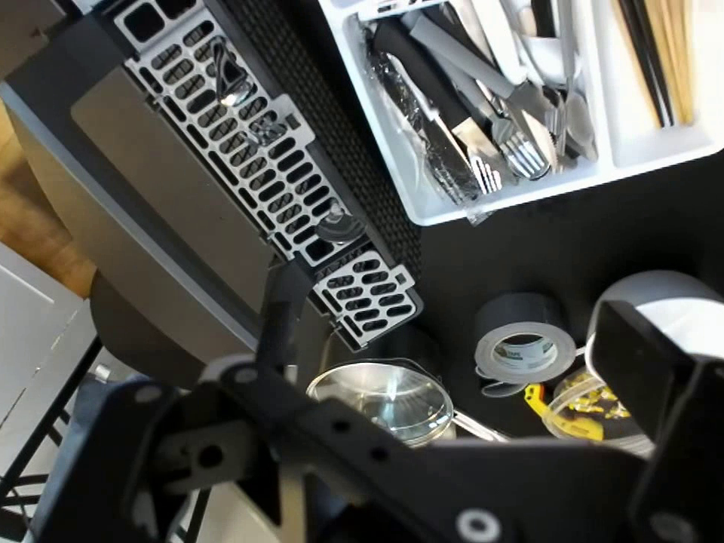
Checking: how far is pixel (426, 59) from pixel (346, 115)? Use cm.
around 10.1cm

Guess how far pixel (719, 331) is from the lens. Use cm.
around 64.1cm

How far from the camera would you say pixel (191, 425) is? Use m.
around 0.108m

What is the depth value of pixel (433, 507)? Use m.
around 0.074m

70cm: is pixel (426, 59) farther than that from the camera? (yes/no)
no

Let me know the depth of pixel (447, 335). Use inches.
around 29.2in

